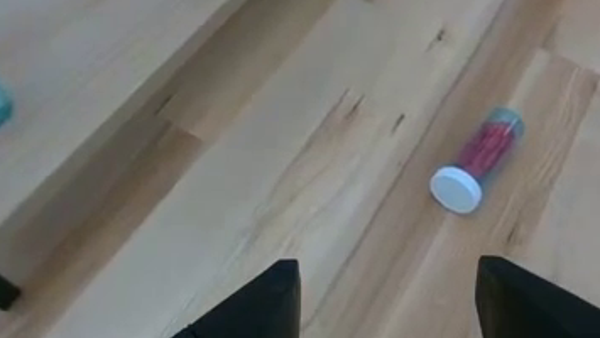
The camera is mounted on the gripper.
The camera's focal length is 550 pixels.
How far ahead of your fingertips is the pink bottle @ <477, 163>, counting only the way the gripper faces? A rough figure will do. roughly 18cm
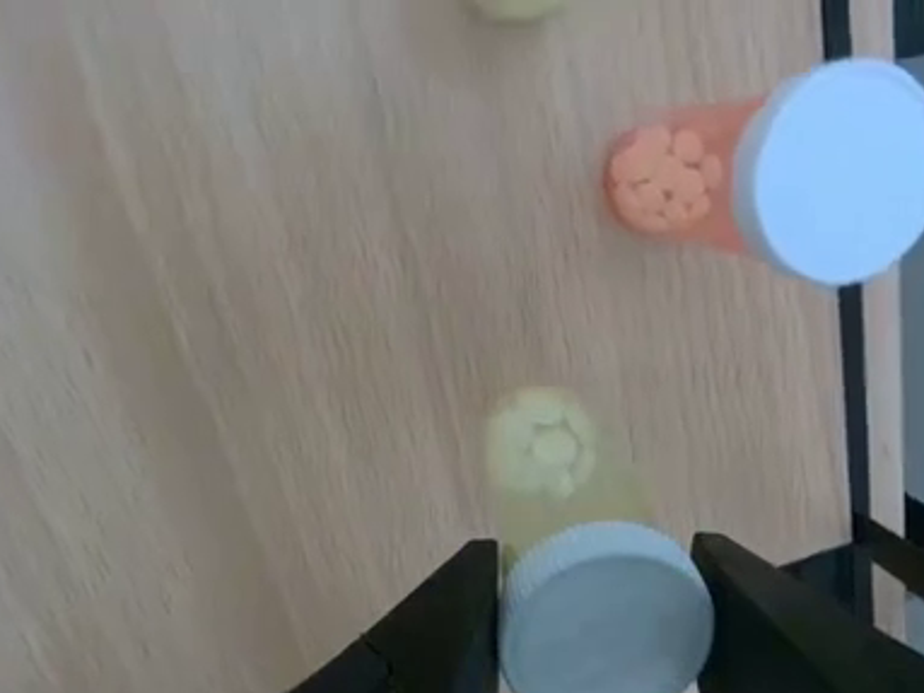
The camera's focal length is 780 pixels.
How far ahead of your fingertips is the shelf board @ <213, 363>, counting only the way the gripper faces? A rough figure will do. roughly 4cm
